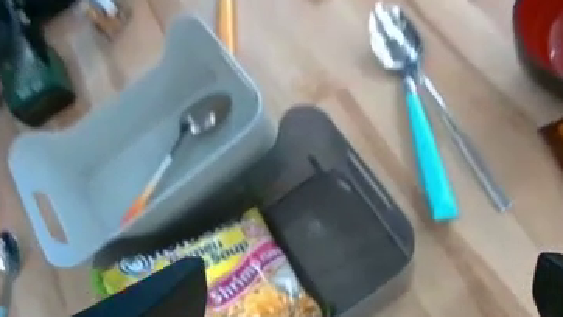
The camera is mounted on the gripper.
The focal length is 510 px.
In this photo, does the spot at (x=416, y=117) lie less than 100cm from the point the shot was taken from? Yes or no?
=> Yes
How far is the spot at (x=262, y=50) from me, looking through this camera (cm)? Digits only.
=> 49.5
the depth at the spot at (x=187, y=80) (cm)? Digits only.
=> 47.1
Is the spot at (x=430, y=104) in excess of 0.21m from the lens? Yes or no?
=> Yes
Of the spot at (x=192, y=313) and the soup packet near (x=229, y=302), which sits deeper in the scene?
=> soup packet near (x=229, y=302)
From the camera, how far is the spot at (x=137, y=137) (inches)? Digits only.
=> 19.4
